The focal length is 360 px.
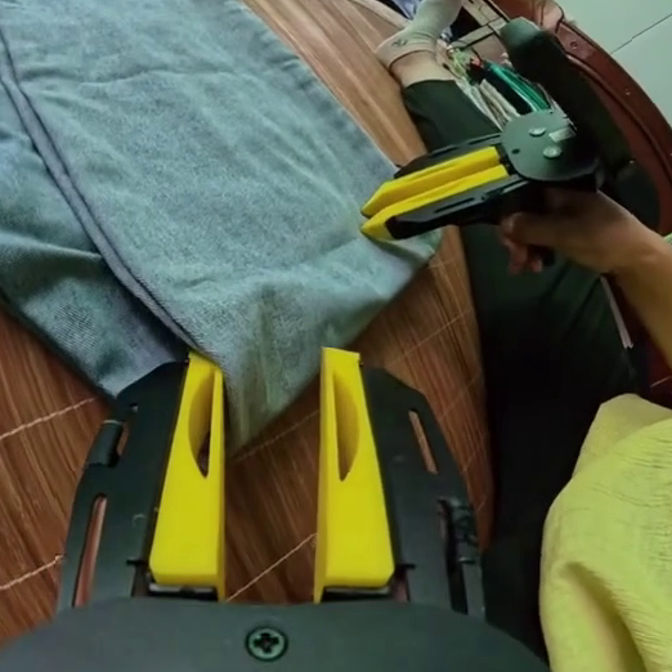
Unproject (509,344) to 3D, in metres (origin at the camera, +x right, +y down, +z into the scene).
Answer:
(0.214, 0.008, 0.428)

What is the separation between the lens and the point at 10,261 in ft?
0.388

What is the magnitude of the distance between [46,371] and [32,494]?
0.199 ft

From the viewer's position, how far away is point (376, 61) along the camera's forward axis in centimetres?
64.7

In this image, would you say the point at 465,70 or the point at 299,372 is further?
the point at 465,70

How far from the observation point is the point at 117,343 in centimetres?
15.3

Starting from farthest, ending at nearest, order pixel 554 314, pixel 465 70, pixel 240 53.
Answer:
pixel 465 70 → pixel 554 314 → pixel 240 53

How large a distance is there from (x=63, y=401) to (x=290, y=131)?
0.947 ft

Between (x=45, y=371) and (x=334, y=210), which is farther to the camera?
(x=334, y=210)

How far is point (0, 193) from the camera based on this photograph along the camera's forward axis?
12.0 cm

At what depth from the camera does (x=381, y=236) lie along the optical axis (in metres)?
0.298

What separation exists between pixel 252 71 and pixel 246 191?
18.7cm

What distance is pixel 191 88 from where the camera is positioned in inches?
9.77

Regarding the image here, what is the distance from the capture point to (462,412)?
377 millimetres

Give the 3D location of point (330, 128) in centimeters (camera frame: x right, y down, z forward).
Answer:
(0.1, -21.1, 33.9)

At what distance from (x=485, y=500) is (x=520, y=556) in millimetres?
90

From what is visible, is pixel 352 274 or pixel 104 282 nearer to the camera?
pixel 104 282

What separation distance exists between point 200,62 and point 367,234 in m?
0.226

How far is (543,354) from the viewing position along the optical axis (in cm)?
40.0

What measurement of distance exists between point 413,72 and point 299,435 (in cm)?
74.4

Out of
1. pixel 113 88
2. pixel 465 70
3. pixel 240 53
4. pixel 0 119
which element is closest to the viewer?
pixel 0 119

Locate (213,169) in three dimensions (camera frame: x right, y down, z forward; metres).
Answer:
(-0.082, -0.118, 0.230)

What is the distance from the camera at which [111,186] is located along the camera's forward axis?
0.169m
